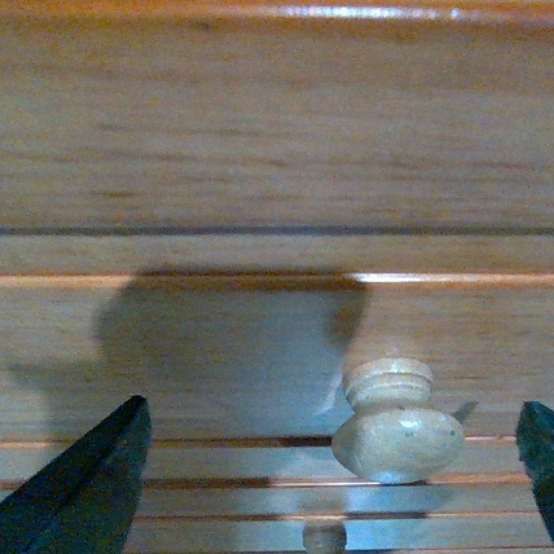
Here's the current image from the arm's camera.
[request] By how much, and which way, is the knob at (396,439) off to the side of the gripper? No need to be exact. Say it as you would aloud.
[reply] one centimetre right
